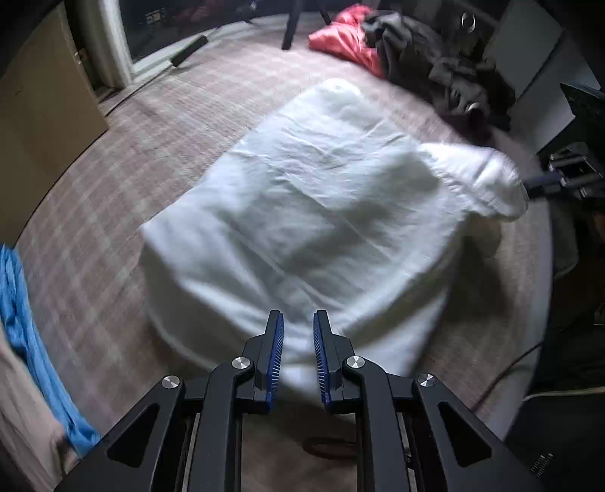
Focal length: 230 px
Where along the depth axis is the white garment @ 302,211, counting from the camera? about 13.9 cm
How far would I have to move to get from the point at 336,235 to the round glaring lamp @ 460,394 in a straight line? not in the image
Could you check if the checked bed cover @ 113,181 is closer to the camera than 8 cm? no
